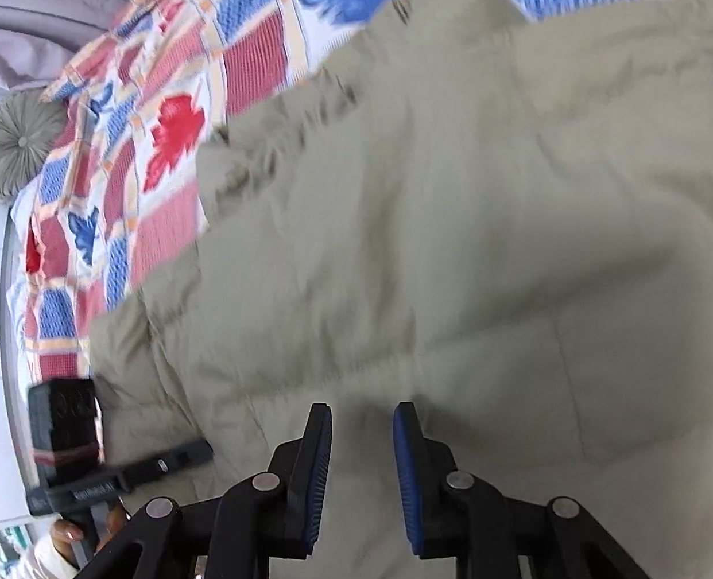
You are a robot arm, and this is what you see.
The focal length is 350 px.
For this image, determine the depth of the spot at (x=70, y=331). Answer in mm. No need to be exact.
488 mm
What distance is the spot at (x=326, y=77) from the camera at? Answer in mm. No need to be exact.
187 mm
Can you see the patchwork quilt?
yes
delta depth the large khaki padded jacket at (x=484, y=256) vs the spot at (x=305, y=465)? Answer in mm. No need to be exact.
43 mm
